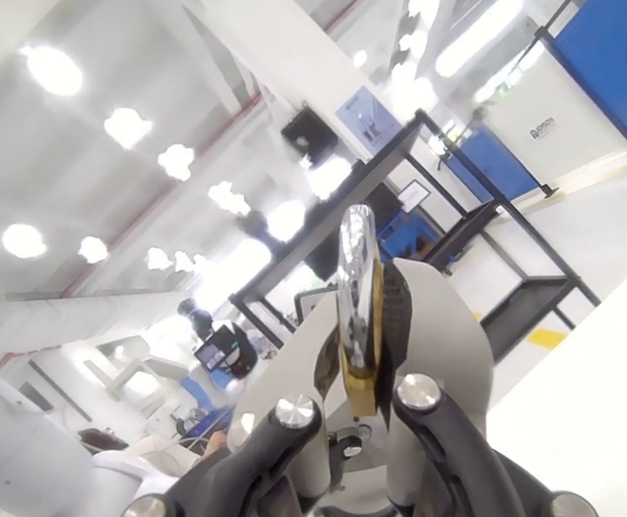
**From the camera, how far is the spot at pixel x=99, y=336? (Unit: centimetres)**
It's about 557.4 centimetres away.

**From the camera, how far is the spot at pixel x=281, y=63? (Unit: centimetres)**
It's about 341.5 centimetres away.

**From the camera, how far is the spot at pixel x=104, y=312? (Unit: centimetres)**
It's about 548.0 centimetres away.

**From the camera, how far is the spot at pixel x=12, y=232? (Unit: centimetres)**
It's about 432.9 centimetres away.

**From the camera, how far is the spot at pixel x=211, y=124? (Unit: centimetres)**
It's about 530.0 centimetres away.

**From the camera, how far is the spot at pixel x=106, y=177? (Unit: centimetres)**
It's about 475.0 centimetres away.

